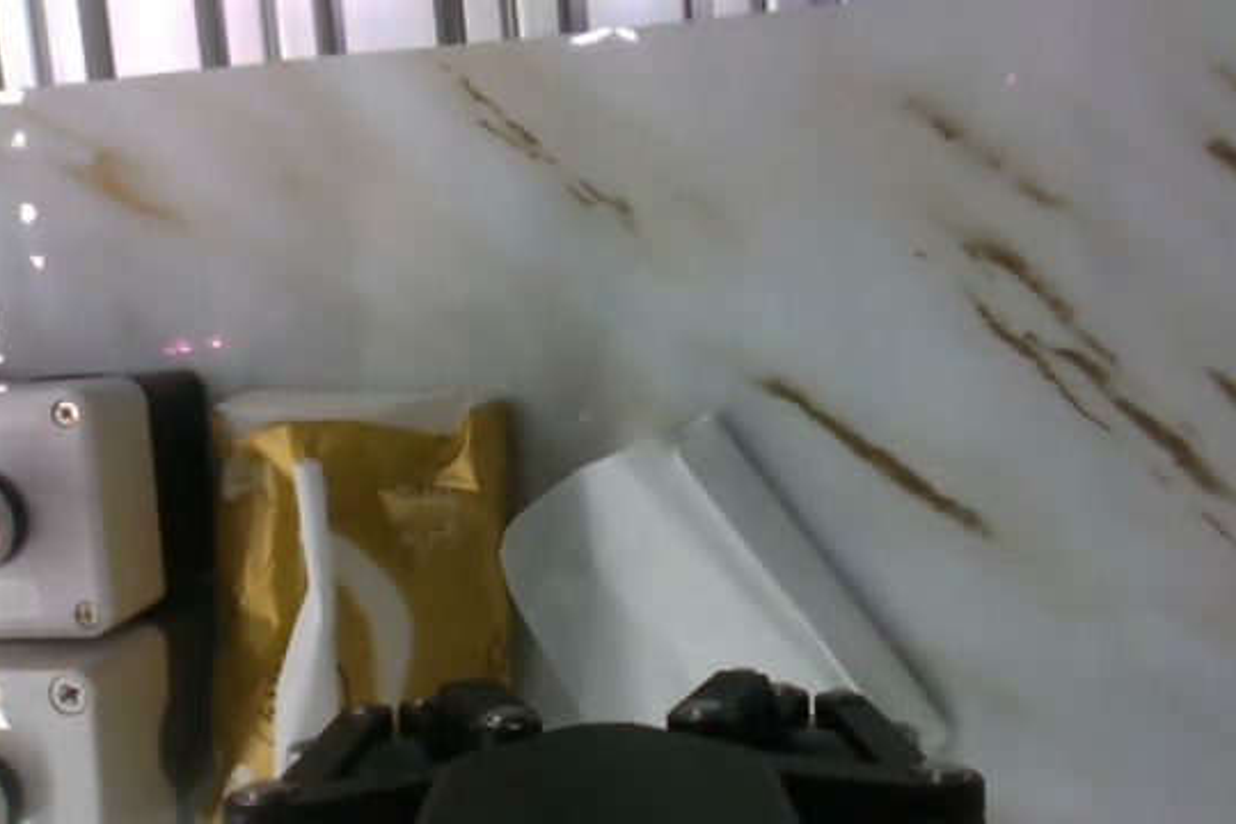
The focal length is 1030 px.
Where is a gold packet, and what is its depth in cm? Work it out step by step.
Pixel: (415, 481)
Edges: (218, 599), (506, 599)
Apparent size = 506 - 218 = 288 px
Actual size ≈ 8.6 cm
Depth = focal length × actual size / apparent size = 1030 × 8.6 / 288 = 30.8 cm
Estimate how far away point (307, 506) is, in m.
0.27
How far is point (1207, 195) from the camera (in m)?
0.32
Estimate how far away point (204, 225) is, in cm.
34.6
